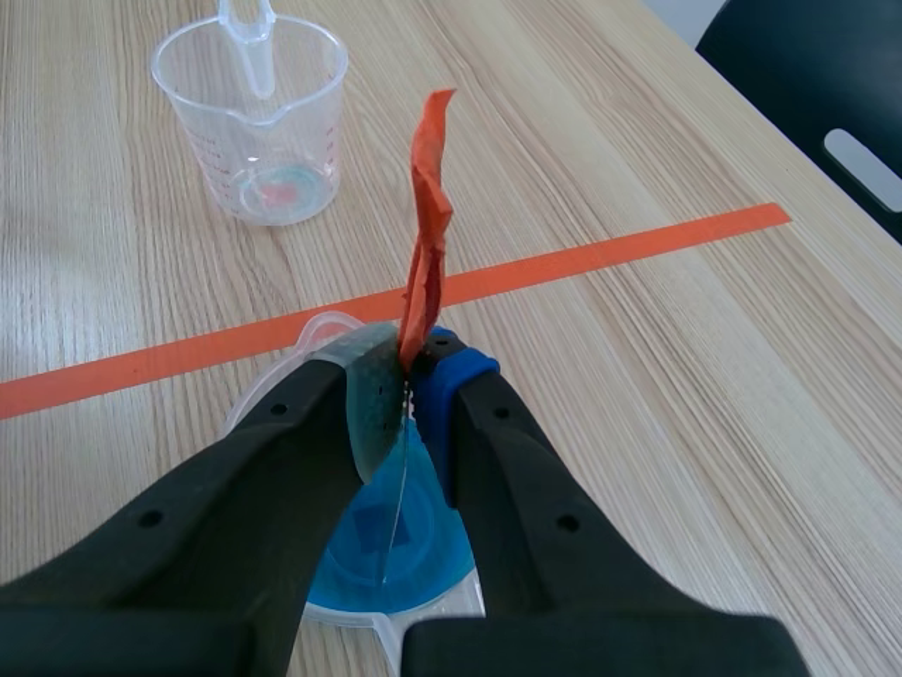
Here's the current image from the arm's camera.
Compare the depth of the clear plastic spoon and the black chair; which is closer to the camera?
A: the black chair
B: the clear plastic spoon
B
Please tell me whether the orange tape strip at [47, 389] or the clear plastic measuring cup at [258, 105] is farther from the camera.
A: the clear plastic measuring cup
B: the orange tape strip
A
